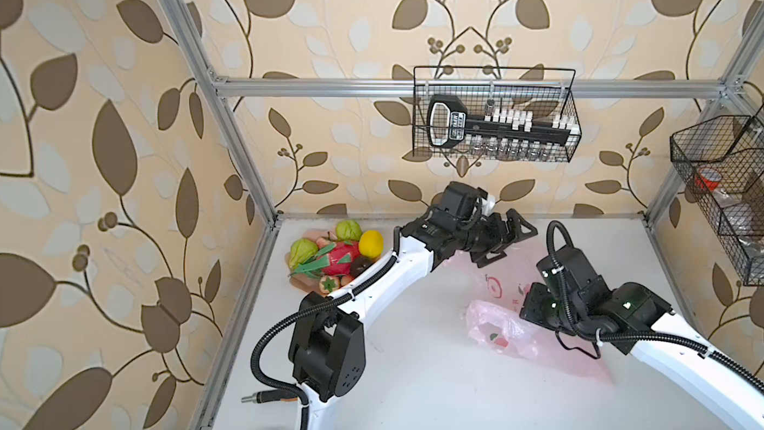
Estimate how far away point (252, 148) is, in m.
1.086
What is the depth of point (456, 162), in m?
1.112
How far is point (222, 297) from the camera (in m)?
1.014
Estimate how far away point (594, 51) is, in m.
0.883
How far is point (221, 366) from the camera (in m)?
0.985
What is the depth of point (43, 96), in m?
0.551
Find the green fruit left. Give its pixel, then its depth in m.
(302, 249), 1.039 m
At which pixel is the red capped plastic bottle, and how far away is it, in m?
(710, 181), 0.820 m
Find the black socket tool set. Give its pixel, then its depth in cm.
(504, 130), 84.5 cm
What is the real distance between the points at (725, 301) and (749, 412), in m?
0.658
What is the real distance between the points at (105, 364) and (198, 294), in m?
0.275
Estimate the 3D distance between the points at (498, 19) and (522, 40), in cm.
6.6
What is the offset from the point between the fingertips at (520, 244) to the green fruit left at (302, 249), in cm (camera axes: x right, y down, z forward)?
-52.4, 0.6, 20.3
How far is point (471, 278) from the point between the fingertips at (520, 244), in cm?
19.8
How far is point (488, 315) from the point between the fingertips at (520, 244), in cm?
20.7
